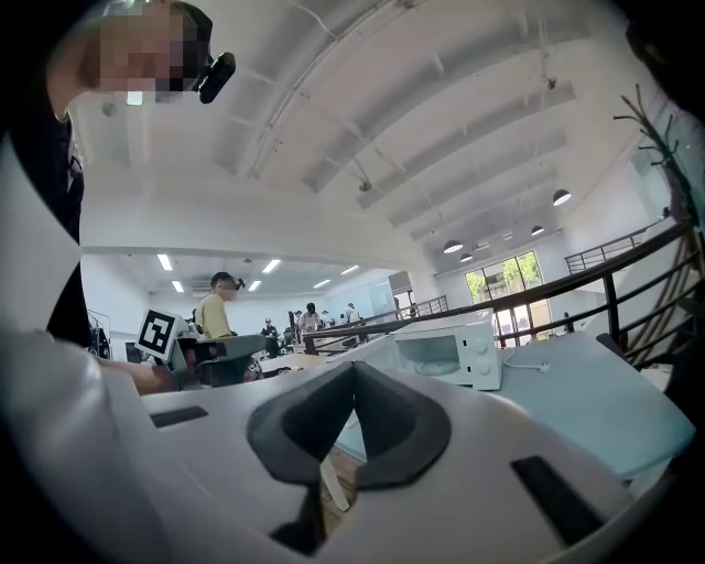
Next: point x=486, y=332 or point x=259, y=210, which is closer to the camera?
When point x=486, y=332 and point x=259, y=210 are compared by distance to the camera, the closer is point x=486, y=332.
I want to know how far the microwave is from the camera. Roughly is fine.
The estimated depth of the microwave from the camera is 0.8 m.
